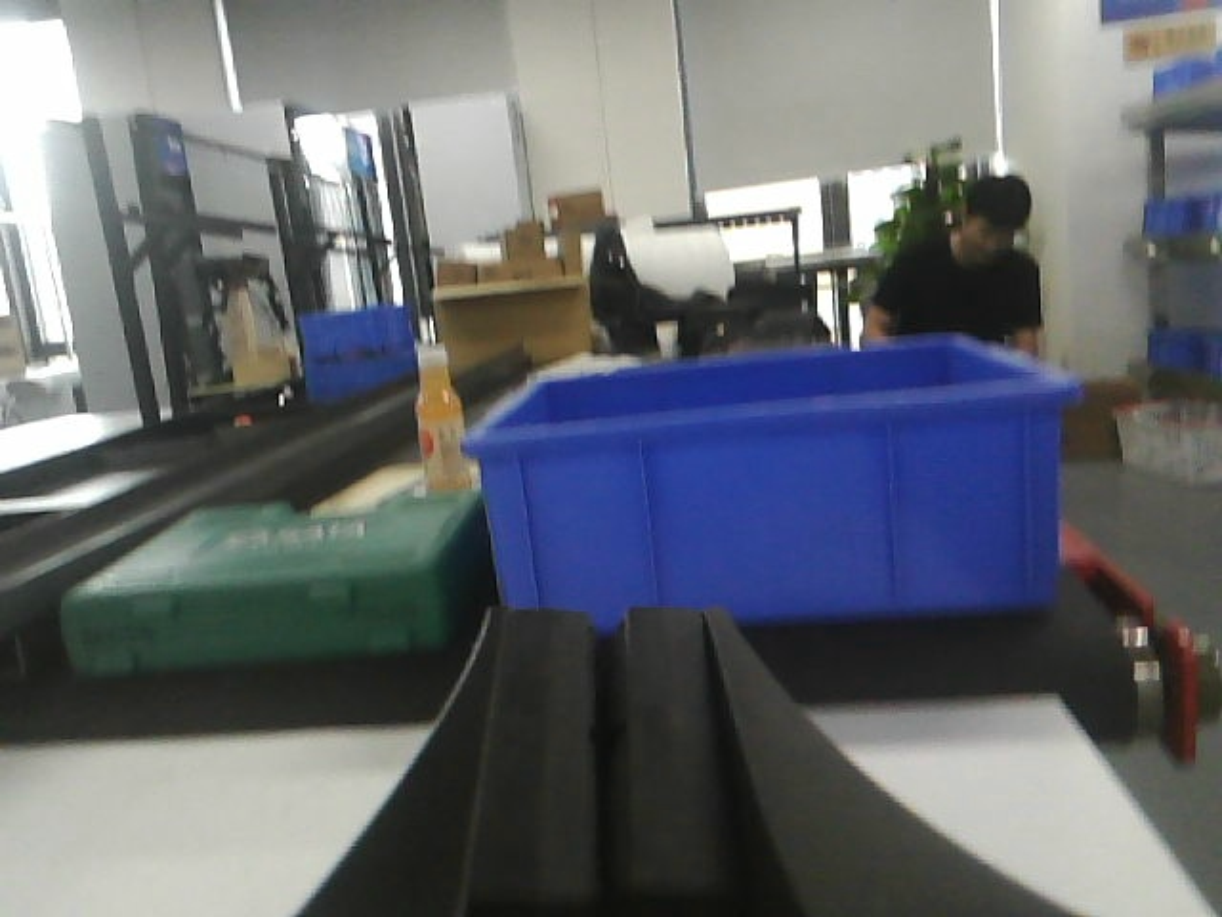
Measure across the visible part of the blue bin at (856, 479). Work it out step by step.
Actual size ≈ 44.1 cm
Edges: (486, 499), (1058, 469)
Size in pixels = √((1058 - 486)² + (499 - 469)²) = 573 px
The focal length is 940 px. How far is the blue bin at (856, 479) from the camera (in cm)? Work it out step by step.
Depth = focal length × actual size / size in pixels = 940 × 44.1 / 573 = 72.3 cm
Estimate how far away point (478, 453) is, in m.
0.747
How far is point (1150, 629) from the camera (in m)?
0.712
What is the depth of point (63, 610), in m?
0.817
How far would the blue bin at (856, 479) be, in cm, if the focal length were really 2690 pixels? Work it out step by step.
Depth = focal length × actual size / size in pixels = 2690 × 44.1 / 573 = 207.0 cm
